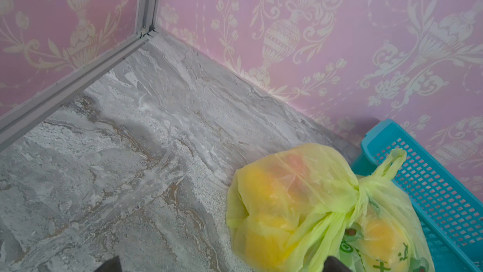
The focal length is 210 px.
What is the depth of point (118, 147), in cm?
29.3
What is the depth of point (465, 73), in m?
0.448
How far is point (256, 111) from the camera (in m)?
0.488
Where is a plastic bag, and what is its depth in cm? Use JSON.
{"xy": [305, 212], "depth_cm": 25.1}
